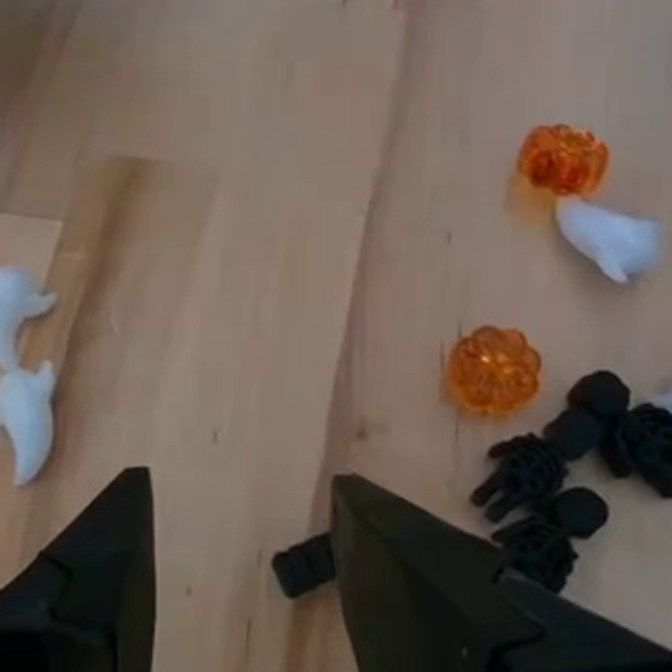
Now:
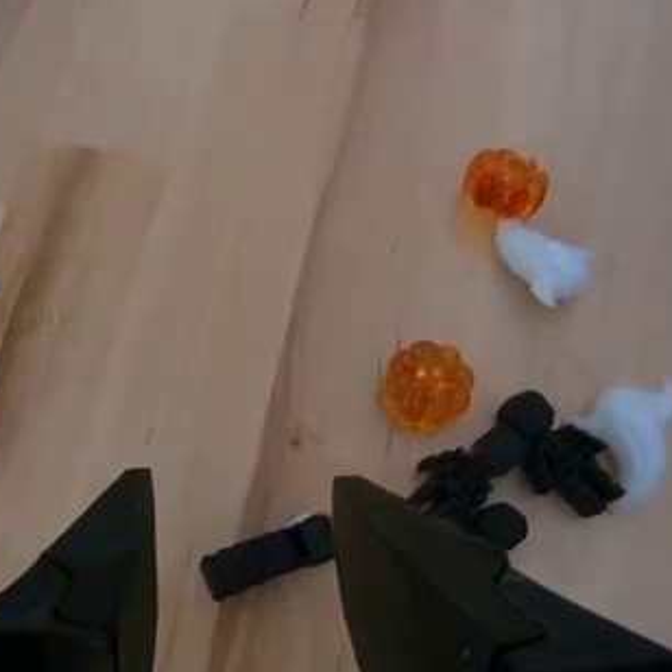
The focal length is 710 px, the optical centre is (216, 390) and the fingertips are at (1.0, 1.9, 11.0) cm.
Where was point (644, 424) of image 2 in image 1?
out of view
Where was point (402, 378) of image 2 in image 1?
[466, 364]
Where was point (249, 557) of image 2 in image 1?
[321, 553]
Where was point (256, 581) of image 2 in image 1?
[327, 577]
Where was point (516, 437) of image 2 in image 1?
[590, 419]
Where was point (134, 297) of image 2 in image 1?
[191, 301]
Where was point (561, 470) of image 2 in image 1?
[641, 450]
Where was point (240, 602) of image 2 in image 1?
[314, 598]
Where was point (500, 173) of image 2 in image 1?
[556, 149]
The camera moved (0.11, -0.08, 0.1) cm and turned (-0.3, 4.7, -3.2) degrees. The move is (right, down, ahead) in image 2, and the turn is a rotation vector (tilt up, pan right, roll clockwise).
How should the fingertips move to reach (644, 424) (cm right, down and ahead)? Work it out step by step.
Same point in image 1: out of view, so can't triangulate
Estimated depth: about 17.6 cm
Right of the camera: about 10.8 cm
Down from the camera: about 0.9 cm
From the fingertips = (right, down, depth) - fingertips = (10.8, 0.9, 17.6) - (1.0, 1.9, 11.0) = (9.8, -1.0, 6.6) cm
Would the fingertips close on that exact spot? no
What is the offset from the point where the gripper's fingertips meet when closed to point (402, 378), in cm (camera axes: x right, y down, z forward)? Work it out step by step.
Same point in image 1: (466, 364)
Lens distortion: small
With the camera's turn undone = (466, 364) rotated by (0.3, -4.7, 3.2) degrees = (403, 373)
Disparity in y = 373 - 378 = -5 px, too small to triangulate
Estimated depth: about 18.5 cm
Right of the camera = (x - centre x) * depth / focal length = (402 - 216) * 18.5 / 710 = 4.8 cm
Down from the camera = (y - centre y) * depth / focal length = (378 - 390) * 18.5 / 710 = -0.3 cm
From the fingertips = (right, down, depth) - fingertips = (4.8, -0.3, 18.5) - (1.0, 1.9, 11.0) = (3.8, -2.2, 7.5) cm
Would the fingertips close on that exact spot? no
